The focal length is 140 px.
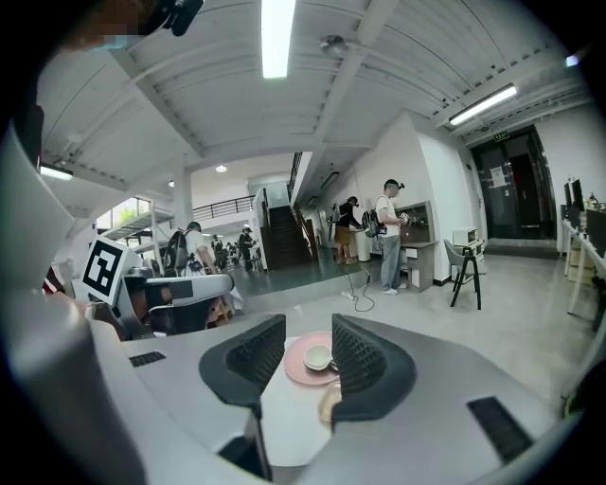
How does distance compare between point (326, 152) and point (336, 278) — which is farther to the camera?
point (326, 152)

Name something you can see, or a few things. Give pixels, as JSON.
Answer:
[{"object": "container", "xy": [328, 403]}]

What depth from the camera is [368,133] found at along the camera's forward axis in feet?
7.673

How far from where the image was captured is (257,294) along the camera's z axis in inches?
95.34

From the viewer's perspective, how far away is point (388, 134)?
2135 mm

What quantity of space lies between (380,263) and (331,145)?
100.72 inches

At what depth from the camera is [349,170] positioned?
12.387 ft

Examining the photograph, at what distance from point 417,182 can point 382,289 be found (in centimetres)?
186.1

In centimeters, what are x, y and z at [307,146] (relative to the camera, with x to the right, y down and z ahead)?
(2.2, -178.0, 232.4)

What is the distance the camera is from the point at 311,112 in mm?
1748

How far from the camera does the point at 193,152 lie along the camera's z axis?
5.922ft

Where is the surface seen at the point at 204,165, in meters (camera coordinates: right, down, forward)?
(-1.845, -1.443, 2.119)

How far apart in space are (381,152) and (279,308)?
3.620 meters

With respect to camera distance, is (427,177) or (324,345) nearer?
(324,345)

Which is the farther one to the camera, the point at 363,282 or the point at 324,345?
the point at 363,282

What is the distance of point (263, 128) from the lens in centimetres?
193.9

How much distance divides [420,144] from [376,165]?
114.6 cm

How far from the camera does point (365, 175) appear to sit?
319.7 centimetres
